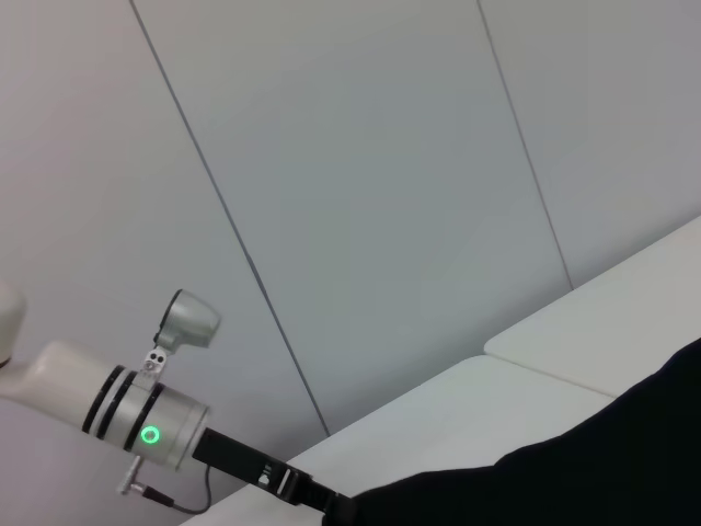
The camera depth at pixel x=416, y=473 is 616 mm.
In this image, the depth of the shirt seen at x=570, y=471 is roughly 521 mm.
Pixel x=312, y=276 is at a depth of 790 mm.
Ranking pixel x=352, y=452 and pixel x=374, y=352 by depth, the farther comes out as pixel x=374, y=352.
The picture puts pixel x=583, y=36 at a depth of 856 mm.
The distance between the lens and pixel x=438, y=381 is 784 mm.
The camera depth at pixel x=432, y=415 is 711 mm.
